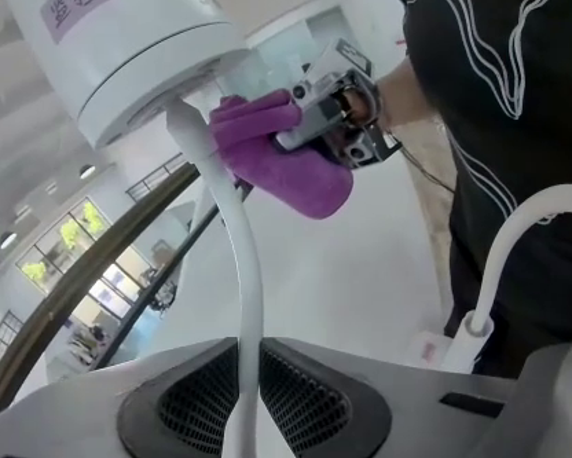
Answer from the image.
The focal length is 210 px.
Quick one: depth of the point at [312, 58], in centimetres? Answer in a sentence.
From where the picture was taken, the point at [312, 58] is about 435.5 centimetres away.

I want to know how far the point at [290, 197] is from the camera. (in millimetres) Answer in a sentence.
The point at [290, 197] sits 178 millimetres from the camera.

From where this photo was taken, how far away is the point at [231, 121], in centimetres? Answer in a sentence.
The point at [231, 121] lies at roughly 14.5 centimetres from the camera.

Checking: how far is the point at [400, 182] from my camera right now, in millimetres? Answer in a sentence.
The distance from the camera to the point at [400, 182] is 579 millimetres.

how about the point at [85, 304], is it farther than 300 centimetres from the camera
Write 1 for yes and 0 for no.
1

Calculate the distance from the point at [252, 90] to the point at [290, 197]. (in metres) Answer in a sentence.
Measured point to point, the point at [252, 90] and the point at [290, 197] are 6.435 metres apart.

